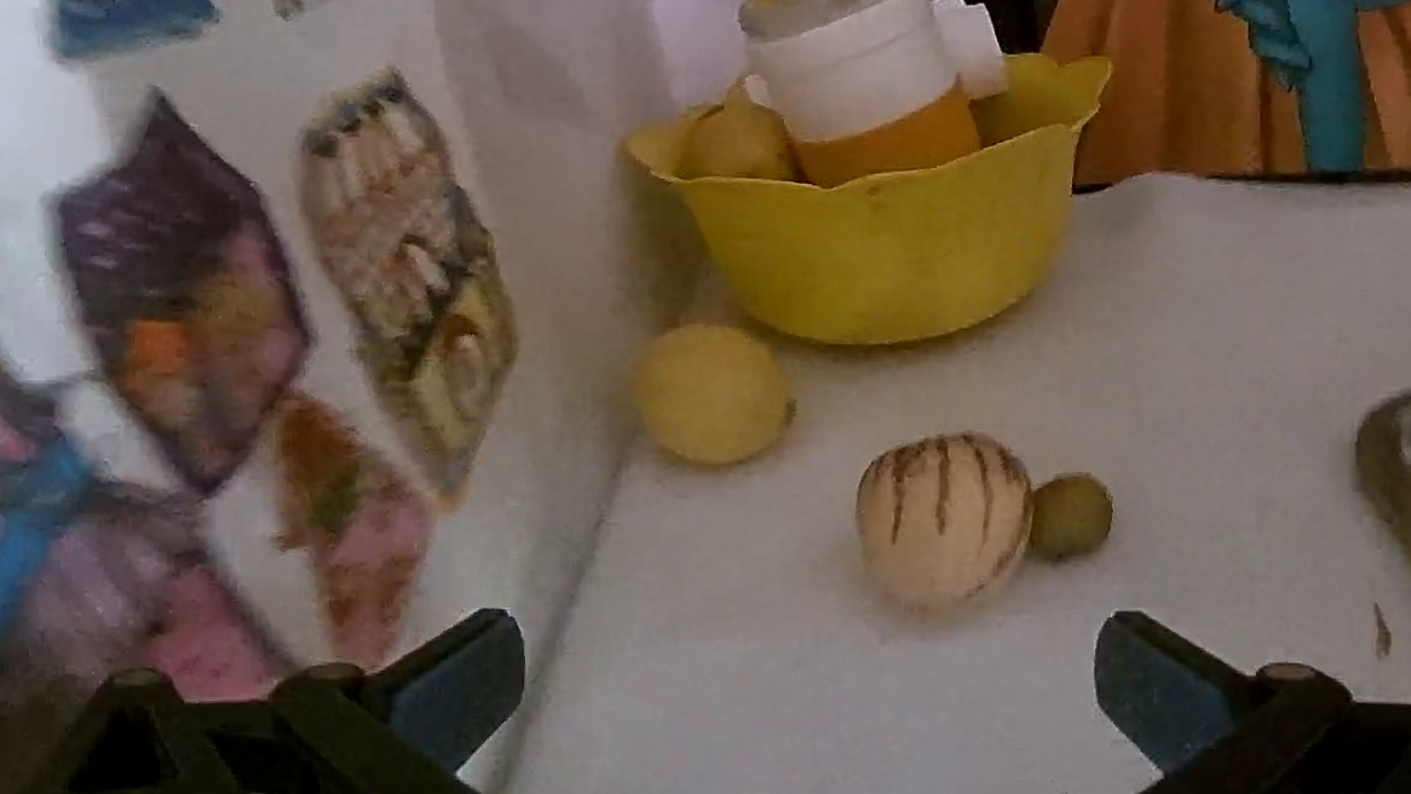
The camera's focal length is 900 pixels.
If a spotlight crossed the photo starting at the right edge, would it light the striped melon before or after lighting the centre? before
If the arm adds an item to the left end of the row formed by the yellow fruit at pixel (710, 389) and the striped melon, which one does it go next to, the yellow fruit at pixel (710, 389) or the striped melon? the yellow fruit
